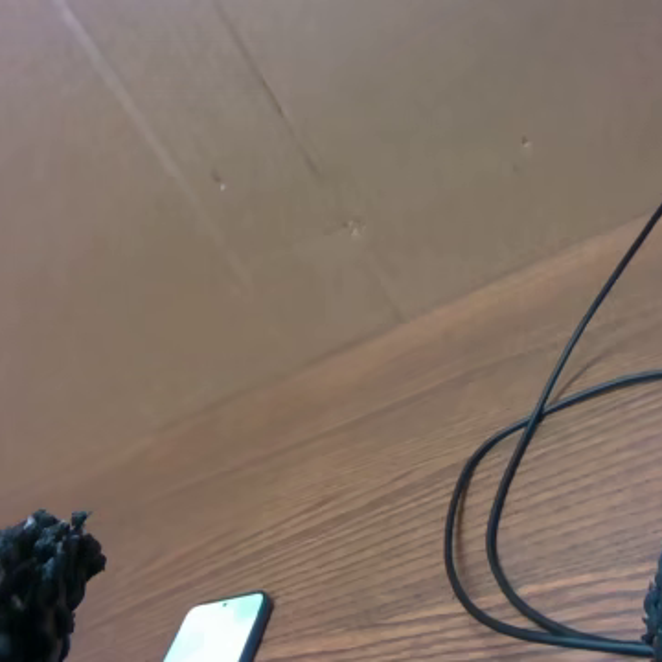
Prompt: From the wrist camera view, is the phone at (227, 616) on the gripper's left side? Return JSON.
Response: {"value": true}

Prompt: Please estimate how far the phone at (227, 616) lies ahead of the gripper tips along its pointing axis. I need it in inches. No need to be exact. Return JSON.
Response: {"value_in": 8}

